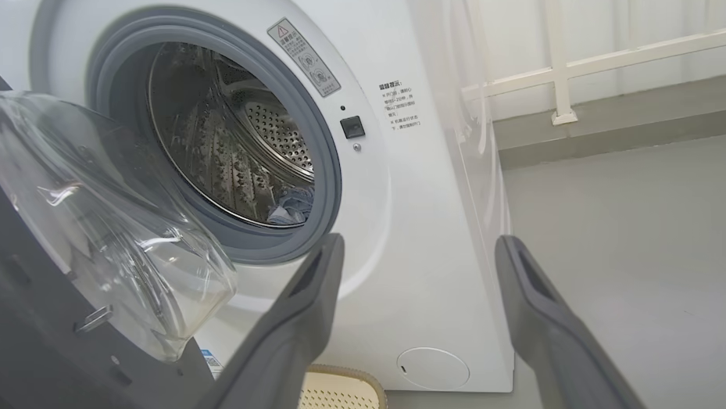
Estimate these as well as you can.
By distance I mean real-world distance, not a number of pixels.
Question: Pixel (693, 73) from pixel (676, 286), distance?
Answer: I get 77.6cm.

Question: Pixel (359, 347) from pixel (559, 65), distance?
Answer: I get 91.1cm.

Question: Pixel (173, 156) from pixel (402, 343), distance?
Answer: I get 43.8cm.

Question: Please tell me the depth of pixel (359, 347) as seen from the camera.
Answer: It's 56.0cm away.

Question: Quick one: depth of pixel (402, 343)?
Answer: 52.8cm, roughly.

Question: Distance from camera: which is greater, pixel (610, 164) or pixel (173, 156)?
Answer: I'd go with pixel (610, 164).

